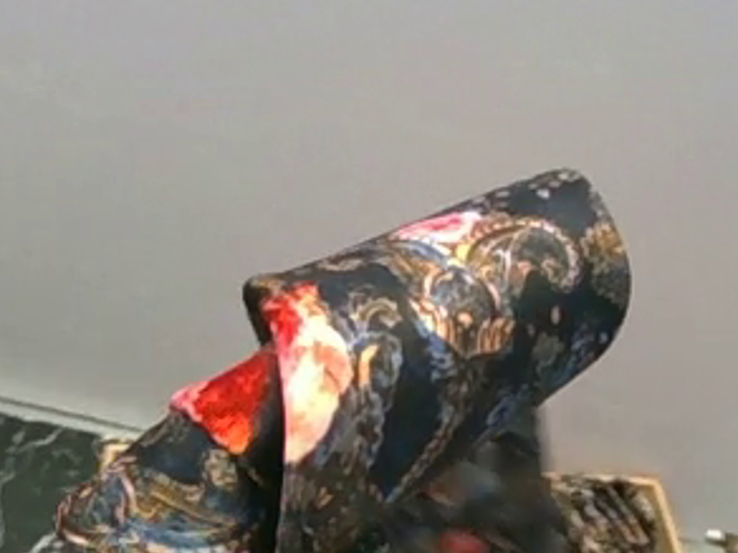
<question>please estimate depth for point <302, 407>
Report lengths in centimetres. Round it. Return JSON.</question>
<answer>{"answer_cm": 10}</answer>
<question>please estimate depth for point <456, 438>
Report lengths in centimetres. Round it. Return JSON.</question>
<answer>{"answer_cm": 11}</answer>
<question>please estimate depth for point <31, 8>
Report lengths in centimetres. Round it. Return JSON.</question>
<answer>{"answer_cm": 71}</answer>
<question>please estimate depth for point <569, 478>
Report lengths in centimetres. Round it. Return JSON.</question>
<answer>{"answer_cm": 85}</answer>
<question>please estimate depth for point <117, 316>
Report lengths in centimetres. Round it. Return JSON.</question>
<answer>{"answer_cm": 85}</answer>
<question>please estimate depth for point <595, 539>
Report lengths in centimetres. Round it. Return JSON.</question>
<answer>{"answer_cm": 82}</answer>
